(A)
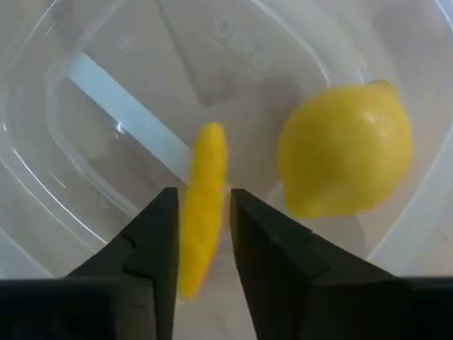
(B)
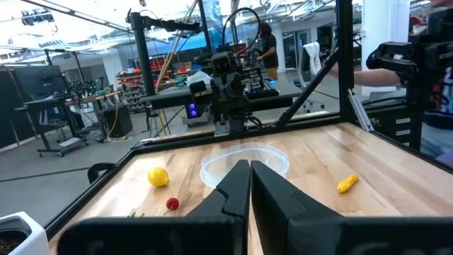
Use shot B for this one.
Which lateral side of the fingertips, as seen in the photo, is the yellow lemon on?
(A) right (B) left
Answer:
B
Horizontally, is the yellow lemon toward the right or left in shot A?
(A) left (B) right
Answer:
B
